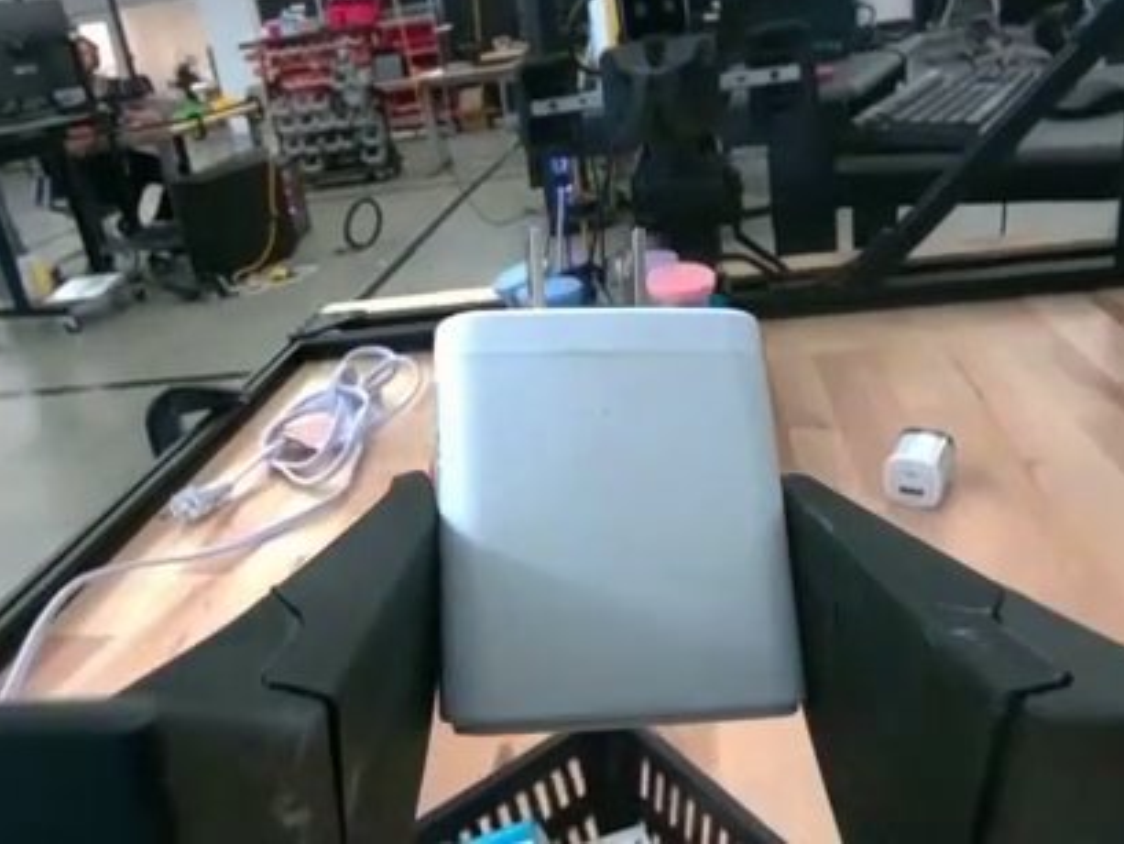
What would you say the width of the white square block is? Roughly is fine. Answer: 4 centimetres.
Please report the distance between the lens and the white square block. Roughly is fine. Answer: 9 centimetres.
